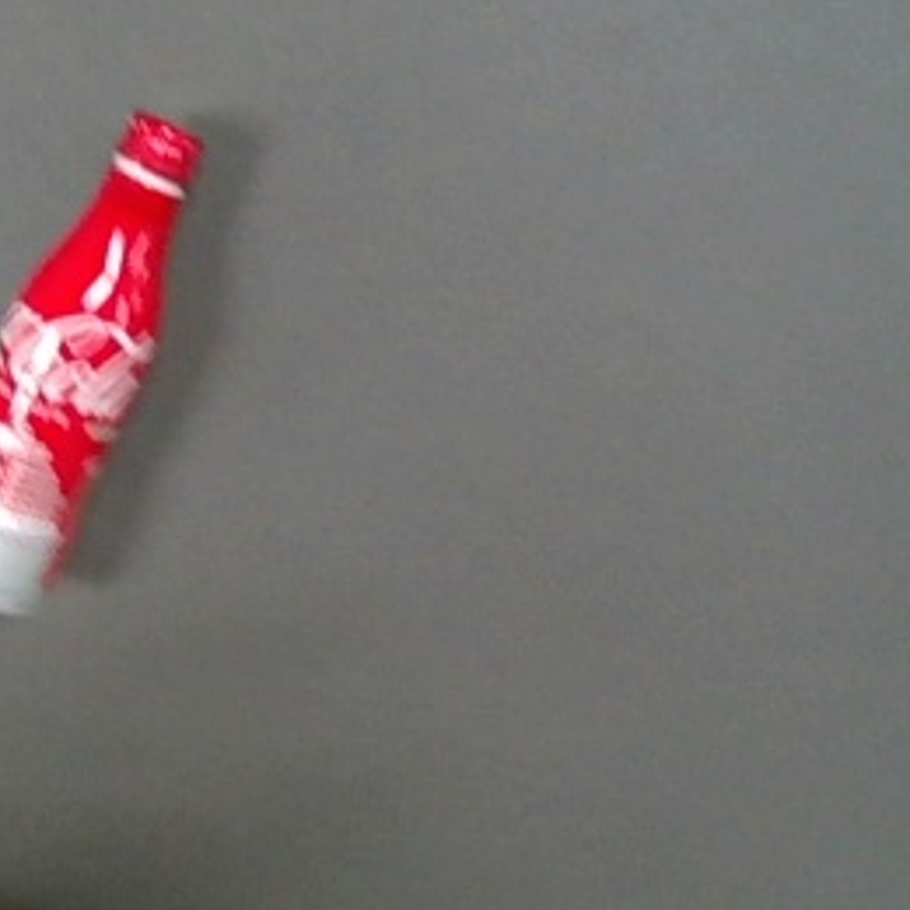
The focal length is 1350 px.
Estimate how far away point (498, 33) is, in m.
0.492
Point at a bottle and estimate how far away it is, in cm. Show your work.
Location: (68, 365)
Edges: (2, 333), (133, 391)
Apparent size = √((133 - 2)² + (391 - 333)²) = 143 px
Actual size ≈ 5.0 cm
Depth = focal length · actual size / apparent size = 1350 · 5.0 / 143 = 47.2 cm
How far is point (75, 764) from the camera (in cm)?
56.3
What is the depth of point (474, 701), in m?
0.554
